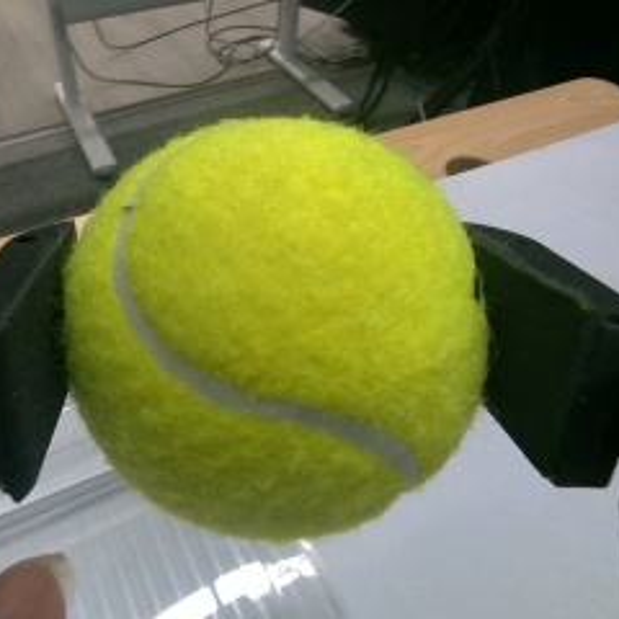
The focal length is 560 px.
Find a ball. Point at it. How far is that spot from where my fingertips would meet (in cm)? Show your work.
Where the fingertips would meet: at (254, 285), depth ≈ 10.8 cm
Ball: at (269, 321), depth ≈ 7.7 cm
Forward = object depth - fingertip depth = 7.7 - 10.8 = -3.1 cm
Right of the fingertips ≈ 0.1 cm
Down from the fingertips ≈ 0.6 cm
Total distance = sqrt(forward^2 + right^2 + down^2) = sqrt((-3.1)^2 + 0.1^2 + 0.6^2) = 3.2 cm
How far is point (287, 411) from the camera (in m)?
0.079
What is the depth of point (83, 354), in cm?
9.1
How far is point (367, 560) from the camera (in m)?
0.255
